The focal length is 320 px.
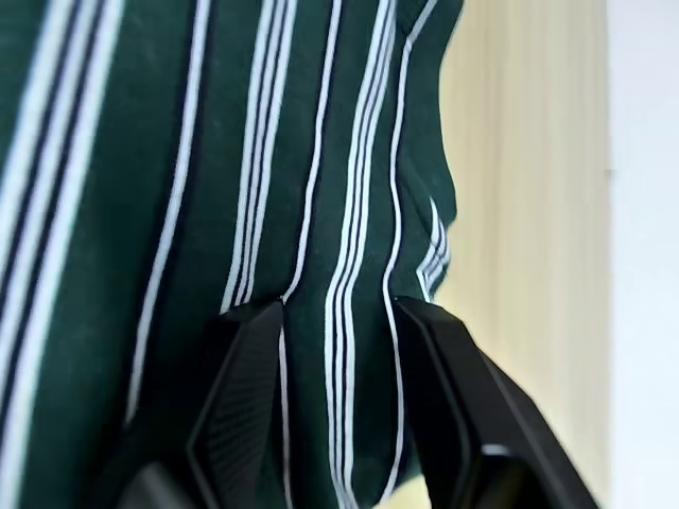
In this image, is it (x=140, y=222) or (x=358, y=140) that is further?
(x=358, y=140)

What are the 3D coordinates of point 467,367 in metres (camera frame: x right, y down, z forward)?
(0.025, 0.018, 0.063)

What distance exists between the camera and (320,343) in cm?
10.4

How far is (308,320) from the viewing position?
0.103m

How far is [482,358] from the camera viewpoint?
0.066m

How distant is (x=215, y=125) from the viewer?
8.1cm

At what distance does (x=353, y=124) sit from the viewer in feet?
0.394

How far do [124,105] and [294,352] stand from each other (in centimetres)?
7.5

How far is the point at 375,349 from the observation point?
0.373ft

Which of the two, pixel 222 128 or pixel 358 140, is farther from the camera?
pixel 358 140

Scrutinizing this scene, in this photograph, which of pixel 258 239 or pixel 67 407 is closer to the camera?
pixel 67 407

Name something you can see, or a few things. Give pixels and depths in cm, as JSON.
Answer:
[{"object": "striped cloth", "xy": [266, 159], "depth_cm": 9.4}]

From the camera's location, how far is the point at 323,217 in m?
0.109

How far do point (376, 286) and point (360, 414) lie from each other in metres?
0.044

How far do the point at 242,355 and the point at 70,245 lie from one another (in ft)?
0.129

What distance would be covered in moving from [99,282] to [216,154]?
0.132 feet

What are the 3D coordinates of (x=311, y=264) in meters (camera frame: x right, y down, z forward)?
(-0.009, -0.003, 0.106)

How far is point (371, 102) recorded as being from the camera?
12.6 centimetres
